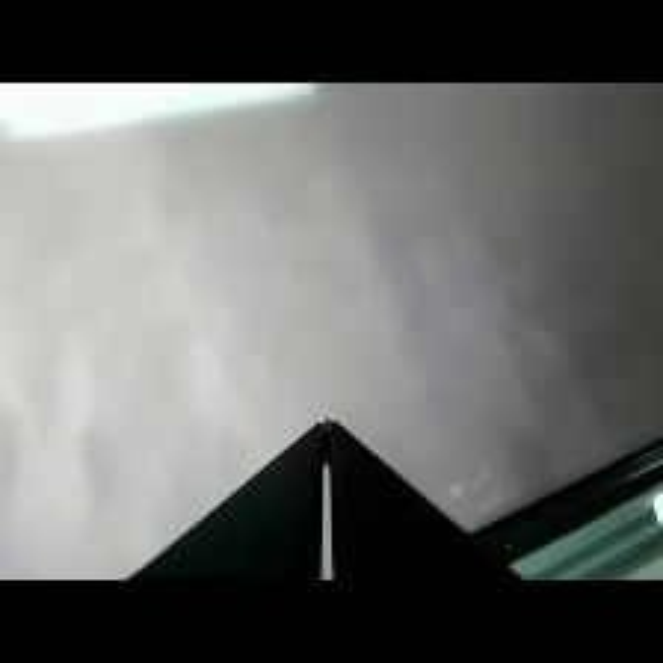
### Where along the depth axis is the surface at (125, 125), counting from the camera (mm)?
365 mm

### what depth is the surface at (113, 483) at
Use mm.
358 mm

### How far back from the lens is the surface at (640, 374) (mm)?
499 mm

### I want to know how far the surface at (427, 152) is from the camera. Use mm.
438 mm

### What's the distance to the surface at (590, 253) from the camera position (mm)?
484 mm

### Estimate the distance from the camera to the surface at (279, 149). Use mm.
398 mm

